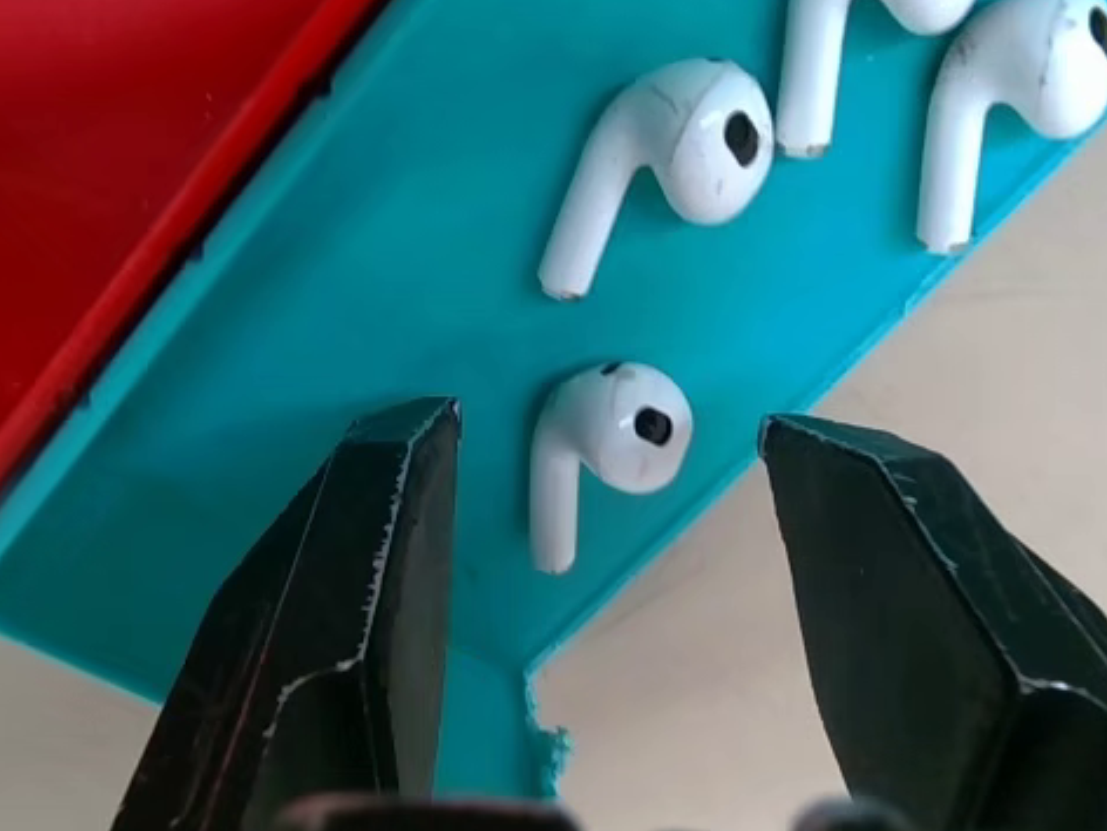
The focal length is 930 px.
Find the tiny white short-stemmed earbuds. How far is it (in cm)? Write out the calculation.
Location: (610, 440)
Endpoints: (528, 506), (675, 382)
Size in pixels = sqrt((675 - 528)^2 + (506 - 382)^2) = 192 px
Actual size ≈ 2.3 cm
Distance = focal length * actual size / size in pixels = 930 * 2.3 / 192 = 11.1 cm
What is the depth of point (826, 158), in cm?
10.4
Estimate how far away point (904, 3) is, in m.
0.093
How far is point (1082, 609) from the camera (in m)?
0.067
